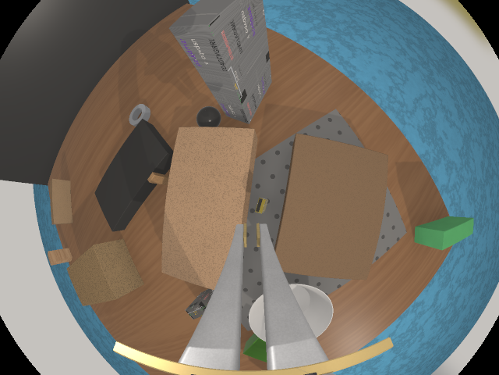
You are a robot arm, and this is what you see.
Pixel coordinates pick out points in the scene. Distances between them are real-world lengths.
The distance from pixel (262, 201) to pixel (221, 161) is 8.4 centimeters.
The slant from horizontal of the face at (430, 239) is 90 degrees.
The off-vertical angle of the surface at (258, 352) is 0 degrees.
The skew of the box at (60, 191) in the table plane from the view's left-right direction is 78 degrees.
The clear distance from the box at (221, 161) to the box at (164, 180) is 2.4 centimeters.
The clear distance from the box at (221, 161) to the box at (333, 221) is 4.9 centimeters.
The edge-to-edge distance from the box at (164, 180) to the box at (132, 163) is 1.0 centimeters.
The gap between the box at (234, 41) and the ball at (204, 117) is 0.7 centimeters.
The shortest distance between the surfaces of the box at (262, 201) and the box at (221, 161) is 1.9 centimeters.
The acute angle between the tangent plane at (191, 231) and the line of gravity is 90 degrees.
